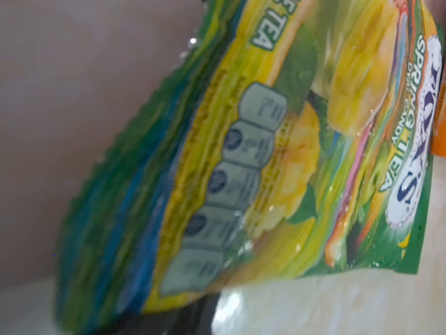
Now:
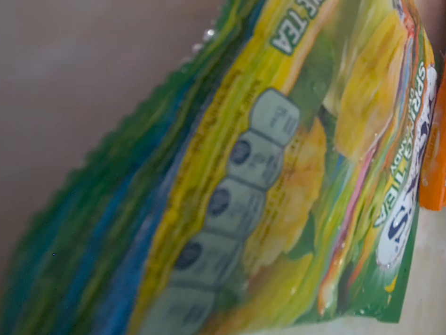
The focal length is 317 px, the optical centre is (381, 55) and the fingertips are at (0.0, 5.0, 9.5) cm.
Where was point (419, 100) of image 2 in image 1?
[420, 72]
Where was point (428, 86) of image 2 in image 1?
[430, 57]
